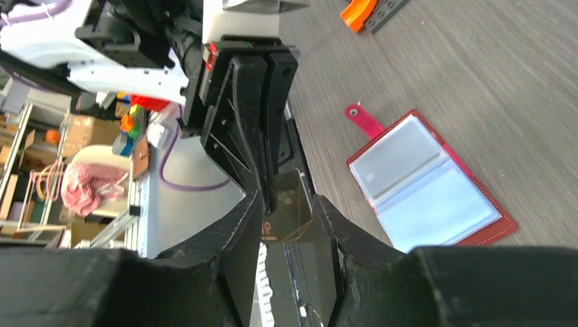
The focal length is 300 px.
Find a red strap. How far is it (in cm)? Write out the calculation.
Position in the image: (356, 114)
Endpoints: (348, 105), (378, 135)
Span in pixels = √((378 − 348)² + (135 − 105)²) = 42 px
Real span ≈ 5.3 cm
Depth = focal length × real span ÷ span in pixels = 300 × 5.3 ÷ 42 = 37.9 cm
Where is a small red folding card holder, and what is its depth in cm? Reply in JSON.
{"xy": [502, 227], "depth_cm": 25.2}
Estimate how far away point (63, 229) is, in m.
2.796
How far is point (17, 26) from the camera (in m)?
0.353
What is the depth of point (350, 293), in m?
0.056
